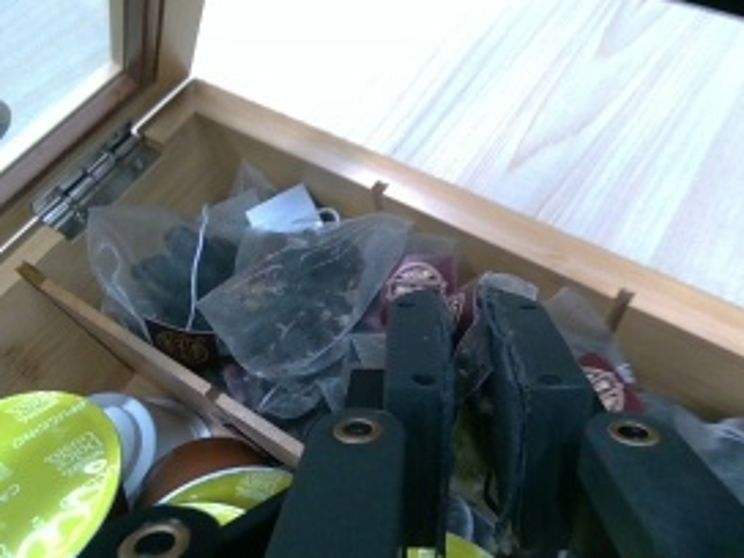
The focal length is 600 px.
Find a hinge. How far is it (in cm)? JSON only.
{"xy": [91, 187], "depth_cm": 17.1}
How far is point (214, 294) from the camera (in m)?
0.160
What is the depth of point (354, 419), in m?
0.074
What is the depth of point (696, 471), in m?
0.065
